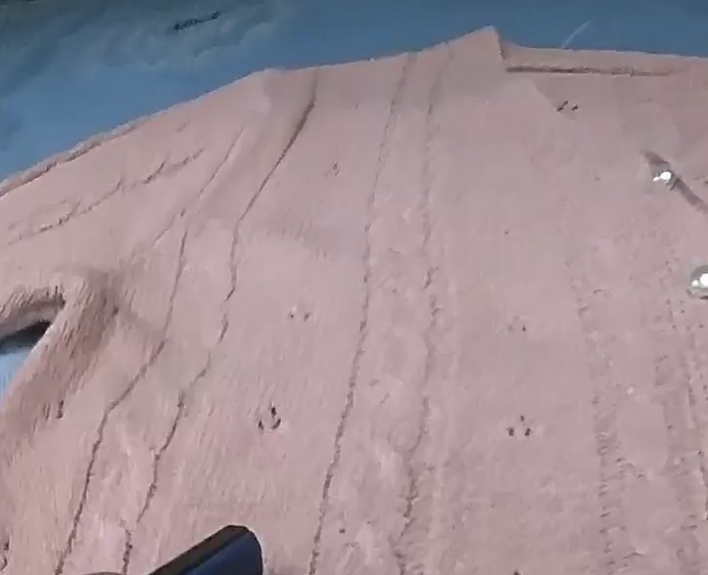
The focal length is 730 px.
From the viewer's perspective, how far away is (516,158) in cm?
29.9

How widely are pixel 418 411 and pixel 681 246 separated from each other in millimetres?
117

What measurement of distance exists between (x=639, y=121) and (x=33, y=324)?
273mm

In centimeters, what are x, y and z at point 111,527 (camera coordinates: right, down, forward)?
(-6.5, 6.0, 17.7)

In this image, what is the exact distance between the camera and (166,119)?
360 mm

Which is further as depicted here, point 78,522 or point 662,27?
point 662,27

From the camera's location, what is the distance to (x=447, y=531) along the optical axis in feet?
0.543

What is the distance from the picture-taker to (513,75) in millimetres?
356

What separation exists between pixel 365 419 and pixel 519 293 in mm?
71

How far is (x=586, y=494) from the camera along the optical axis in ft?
0.552

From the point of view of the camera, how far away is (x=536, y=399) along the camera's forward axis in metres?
0.196

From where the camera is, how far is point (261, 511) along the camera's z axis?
0.176 m

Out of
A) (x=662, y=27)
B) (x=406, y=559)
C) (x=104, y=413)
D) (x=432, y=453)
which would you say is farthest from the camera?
(x=662, y=27)

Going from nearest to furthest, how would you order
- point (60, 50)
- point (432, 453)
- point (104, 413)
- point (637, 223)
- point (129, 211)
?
point (432, 453)
point (104, 413)
point (637, 223)
point (129, 211)
point (60, 50)

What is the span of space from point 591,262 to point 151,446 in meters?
0.155

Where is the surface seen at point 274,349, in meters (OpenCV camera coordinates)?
(-0.025, 0.019, 0.227)

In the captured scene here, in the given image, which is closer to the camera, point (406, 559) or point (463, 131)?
point (406, 559)

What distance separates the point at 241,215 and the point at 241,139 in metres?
0.059

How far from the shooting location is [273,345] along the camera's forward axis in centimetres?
22.8

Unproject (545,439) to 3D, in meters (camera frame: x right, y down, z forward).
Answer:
(0.050, 0.040, 0.184)

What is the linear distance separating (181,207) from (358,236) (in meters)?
0.083

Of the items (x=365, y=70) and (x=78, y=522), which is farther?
(x=365, y=70)

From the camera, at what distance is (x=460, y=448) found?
0.186m
